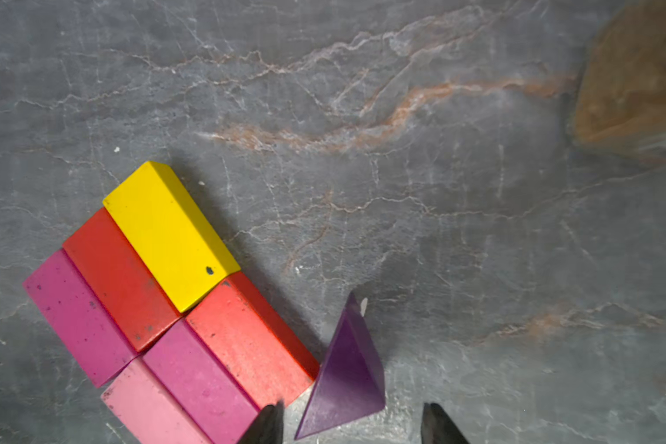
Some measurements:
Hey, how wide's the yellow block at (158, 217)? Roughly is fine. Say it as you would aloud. three centimetres
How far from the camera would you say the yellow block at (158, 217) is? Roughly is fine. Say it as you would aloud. thirteen centimetres
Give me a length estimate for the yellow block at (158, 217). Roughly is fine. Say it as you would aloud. six centimetres
